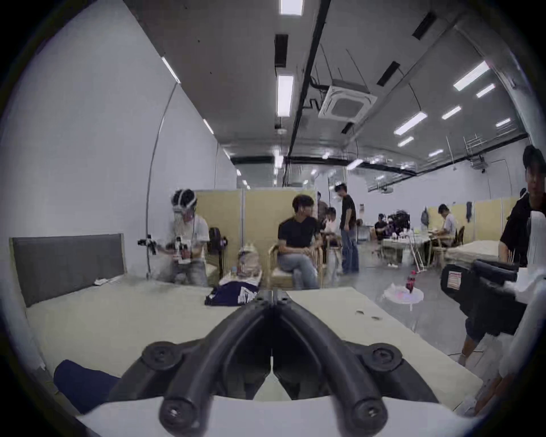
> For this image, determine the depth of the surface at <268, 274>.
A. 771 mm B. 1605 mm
B
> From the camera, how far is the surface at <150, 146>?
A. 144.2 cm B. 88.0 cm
A
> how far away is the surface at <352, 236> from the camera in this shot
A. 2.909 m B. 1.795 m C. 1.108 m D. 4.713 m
A
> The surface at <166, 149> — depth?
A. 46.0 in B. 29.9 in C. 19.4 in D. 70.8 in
D
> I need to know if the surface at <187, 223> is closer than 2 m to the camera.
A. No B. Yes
B
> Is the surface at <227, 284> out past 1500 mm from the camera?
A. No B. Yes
A
